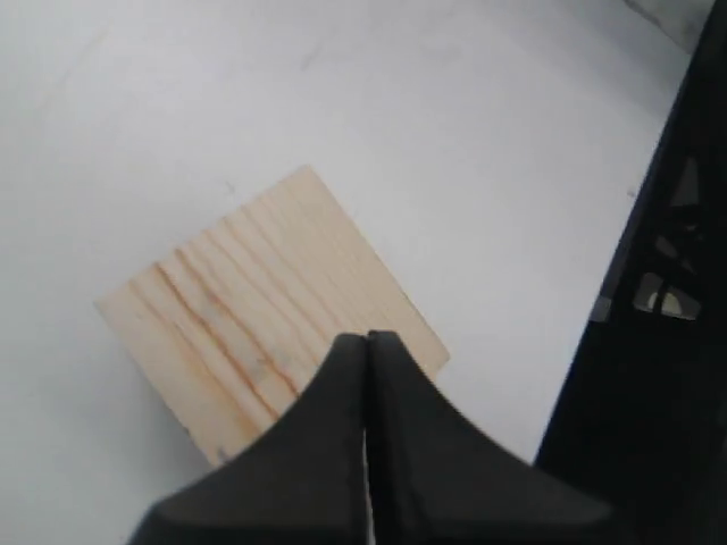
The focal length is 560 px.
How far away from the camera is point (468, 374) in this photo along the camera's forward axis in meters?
0.270

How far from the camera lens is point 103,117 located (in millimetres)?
248

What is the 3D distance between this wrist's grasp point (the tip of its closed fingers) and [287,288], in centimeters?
6.4

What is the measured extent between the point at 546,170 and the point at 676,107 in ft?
0.421

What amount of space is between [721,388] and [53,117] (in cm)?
44.2

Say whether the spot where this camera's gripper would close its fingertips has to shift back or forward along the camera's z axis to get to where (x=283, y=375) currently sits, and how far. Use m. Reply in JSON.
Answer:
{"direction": "forward", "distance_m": 0.051}

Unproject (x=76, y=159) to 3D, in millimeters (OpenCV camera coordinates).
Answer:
(-122, -38, 242)

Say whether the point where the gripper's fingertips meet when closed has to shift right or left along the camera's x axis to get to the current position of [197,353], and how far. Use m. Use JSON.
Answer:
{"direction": "left", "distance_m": 0.050}

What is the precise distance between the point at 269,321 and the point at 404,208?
124mm

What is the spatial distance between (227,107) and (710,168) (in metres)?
0.309

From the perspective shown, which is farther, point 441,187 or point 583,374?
point 583,374

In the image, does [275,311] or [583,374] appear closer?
[275,311]

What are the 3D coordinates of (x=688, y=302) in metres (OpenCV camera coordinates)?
(0.251, 0.042, 0.433)

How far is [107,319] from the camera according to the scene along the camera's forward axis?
0.530 feet

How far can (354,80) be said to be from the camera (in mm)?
283

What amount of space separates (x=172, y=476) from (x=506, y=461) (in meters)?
0.198

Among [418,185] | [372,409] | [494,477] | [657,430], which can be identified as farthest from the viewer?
[657,430]

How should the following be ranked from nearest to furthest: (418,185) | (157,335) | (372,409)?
(372,409) < (157,335) < (418,185)

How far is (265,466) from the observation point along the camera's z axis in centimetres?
6.6

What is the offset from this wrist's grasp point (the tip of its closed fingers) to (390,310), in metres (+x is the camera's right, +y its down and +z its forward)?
(0.008, -0.011, 0.063)

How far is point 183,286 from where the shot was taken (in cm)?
16.8

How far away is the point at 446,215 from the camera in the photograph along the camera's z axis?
0.283m

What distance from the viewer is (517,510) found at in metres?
0.054

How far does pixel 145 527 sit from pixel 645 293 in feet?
1.597

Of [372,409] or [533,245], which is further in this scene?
[533,245]

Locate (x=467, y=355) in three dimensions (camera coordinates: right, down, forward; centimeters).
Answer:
(5.1, 5.3, 27.2)

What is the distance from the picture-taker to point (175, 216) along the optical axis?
24.8 centimetres
